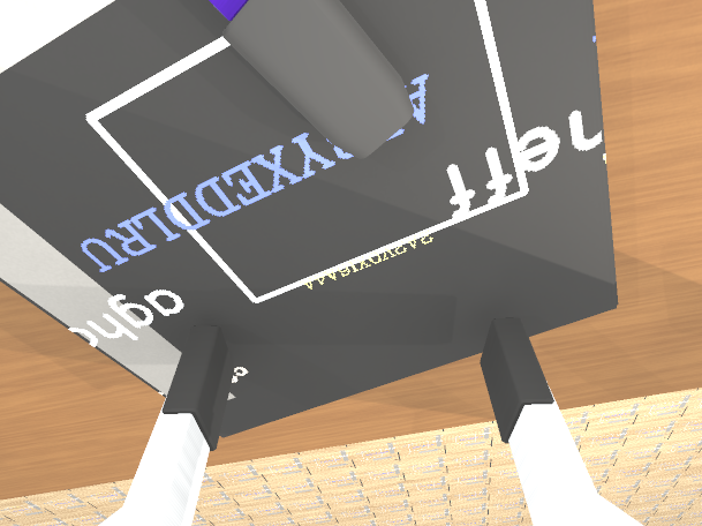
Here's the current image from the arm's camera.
viewer distance to the plug at pixel (315, 59) = 71 mm
nearest pick (point (633, 412), the book at pixel (277, 219)) = the book at pixel (277, 219)
camera distance point (482, 498) minus point (673, 269) = 1710 mm
point (473, 346) or point (171, 69) farther away = point (473, 346)
nearer item, point (375, 22) vs point (571, 234) = point (375, 22)
measured distance the plug at pixel (315, 59) to the book at pixel (277, 219) = 40 mm
